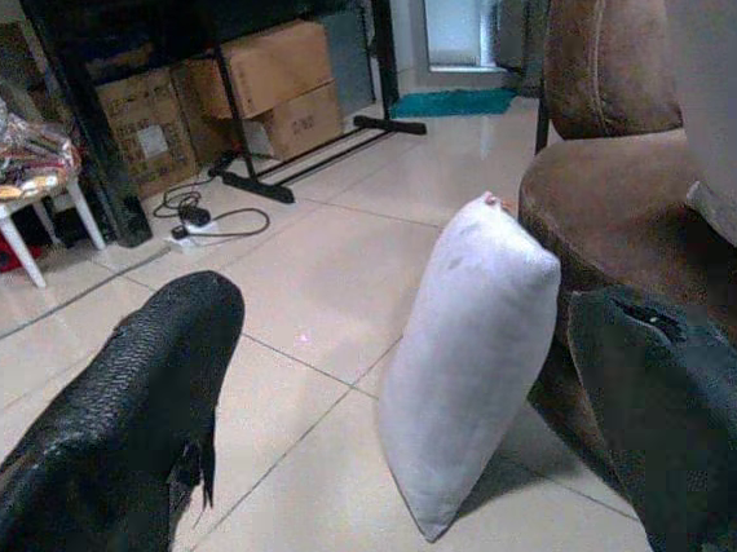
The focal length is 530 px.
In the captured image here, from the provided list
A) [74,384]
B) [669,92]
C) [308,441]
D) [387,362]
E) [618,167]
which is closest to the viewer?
[74,384]

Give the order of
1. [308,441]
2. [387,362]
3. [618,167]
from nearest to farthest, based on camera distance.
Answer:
[618,167] → [308,441] → [387,362]

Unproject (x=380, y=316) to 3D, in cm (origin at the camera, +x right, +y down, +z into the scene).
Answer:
(2.6, 8.2, 109.3)

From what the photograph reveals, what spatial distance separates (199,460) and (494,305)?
1.731ft

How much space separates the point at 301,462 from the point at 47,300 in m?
0.923

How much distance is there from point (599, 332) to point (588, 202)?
552mm

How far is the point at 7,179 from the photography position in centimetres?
127.2

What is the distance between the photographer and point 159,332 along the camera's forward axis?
2.87 inches

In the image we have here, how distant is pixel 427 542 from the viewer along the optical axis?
69.3 cm

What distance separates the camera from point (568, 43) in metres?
0.704

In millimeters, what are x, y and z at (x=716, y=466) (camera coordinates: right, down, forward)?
(43, 23, 65)

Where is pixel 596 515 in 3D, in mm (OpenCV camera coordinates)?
(295, 309, 690)

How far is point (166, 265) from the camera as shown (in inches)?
55.20

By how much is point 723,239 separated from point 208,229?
4.198ft

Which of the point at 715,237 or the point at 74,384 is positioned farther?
the point at 715,237

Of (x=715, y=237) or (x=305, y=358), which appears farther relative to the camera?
(x=305, y=358)

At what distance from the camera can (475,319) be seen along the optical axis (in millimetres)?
598

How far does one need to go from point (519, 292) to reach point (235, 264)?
94.2 centimetres

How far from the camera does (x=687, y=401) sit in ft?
0.226

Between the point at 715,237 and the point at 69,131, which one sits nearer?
the point at 715,237

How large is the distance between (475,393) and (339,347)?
444 mm

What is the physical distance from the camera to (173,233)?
1.435 meters

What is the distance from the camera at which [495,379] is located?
24.01 inches
